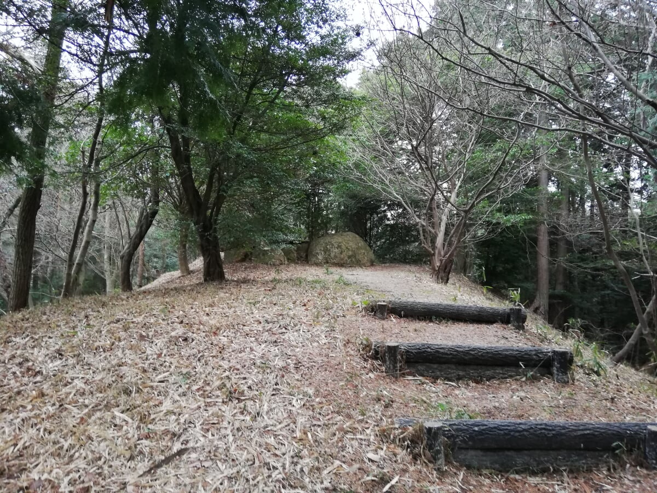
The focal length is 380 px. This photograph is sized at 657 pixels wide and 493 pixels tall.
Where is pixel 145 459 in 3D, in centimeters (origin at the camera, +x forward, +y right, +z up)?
(225, -109, -127)

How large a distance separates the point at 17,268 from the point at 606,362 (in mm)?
8447

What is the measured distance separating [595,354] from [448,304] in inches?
65.5

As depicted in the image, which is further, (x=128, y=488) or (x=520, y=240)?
(x=520, y=240)

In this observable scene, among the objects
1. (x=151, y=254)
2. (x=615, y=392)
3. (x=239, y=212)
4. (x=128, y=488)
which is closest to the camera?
(x=128, y=488)

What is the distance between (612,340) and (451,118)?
33.3 ft

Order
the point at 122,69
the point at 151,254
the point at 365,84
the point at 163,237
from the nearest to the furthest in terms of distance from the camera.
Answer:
the point at 122,69, the point at 365,84, the point at 163,237, the point at 151,254

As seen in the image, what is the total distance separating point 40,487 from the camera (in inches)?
80.0

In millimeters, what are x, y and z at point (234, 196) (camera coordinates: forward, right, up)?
(7762, -1931, 1030)

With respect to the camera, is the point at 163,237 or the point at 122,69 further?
the point at 163,237

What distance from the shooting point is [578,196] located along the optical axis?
11.8 m

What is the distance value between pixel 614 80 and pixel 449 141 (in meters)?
4.21

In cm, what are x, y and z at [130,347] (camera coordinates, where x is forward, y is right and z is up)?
(346, -182, -93)

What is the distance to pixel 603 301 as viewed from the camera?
42.3 feet

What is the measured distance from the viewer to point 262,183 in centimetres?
711

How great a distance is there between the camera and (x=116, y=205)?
10.7 meters

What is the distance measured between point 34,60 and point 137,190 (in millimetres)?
2472

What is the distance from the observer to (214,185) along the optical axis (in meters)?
7.98

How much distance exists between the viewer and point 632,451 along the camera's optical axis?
256cm

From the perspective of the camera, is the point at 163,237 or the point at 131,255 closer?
the point at 131,255

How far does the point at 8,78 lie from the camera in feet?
10.3

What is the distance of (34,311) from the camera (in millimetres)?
4957

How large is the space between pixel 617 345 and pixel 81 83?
49.4 ft
